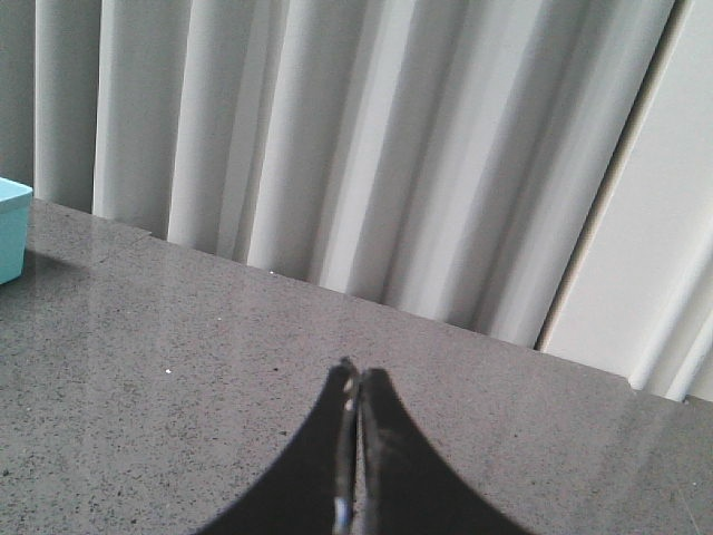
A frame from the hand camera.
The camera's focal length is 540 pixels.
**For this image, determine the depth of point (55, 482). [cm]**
Point (55, 482) sits about 38.5 centimetres away.

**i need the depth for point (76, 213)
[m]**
I'd say 0.786 metres.

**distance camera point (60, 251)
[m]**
Approximately 0.680 metres.

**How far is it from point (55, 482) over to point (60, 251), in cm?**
Around 37.1 centimetres.

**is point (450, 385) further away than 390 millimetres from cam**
Yes.

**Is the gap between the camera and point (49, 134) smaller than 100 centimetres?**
Yes.

